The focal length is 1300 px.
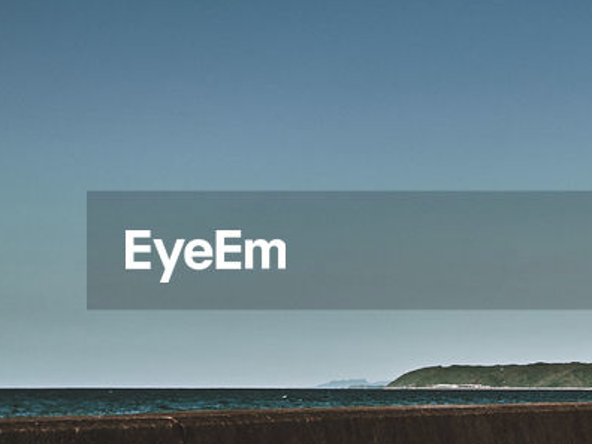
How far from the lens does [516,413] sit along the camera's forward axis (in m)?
10.2

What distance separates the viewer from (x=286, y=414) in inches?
311

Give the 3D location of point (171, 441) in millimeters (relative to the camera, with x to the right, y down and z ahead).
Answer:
(-647, 1153, 6821)

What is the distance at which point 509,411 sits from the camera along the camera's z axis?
33.6 ft

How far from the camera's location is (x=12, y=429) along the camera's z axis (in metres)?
5.88

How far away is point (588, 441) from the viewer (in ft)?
36.2

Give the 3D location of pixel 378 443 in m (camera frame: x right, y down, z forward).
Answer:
(0.55, 1.45, 8.44)

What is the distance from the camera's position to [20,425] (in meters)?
6.02

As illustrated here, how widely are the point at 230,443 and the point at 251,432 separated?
21cm

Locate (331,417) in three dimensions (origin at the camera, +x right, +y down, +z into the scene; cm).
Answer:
(23, 124, 819)

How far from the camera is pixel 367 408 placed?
8688mm

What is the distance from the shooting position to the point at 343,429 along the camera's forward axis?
820cm

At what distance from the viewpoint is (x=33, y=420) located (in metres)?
6.23
